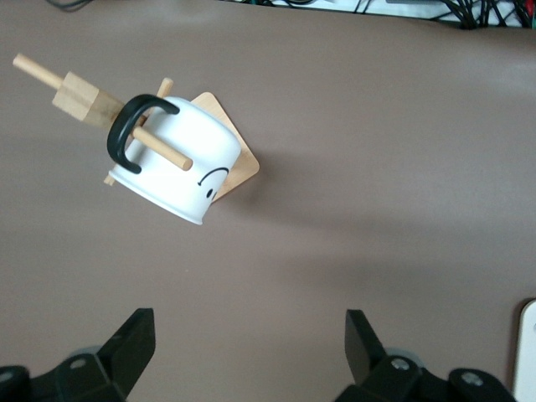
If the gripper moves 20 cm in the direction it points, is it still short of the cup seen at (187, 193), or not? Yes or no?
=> No
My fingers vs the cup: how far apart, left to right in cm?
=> Left by 6.0 cm
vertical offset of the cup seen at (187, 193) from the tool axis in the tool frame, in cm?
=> Up by 6.2 cm
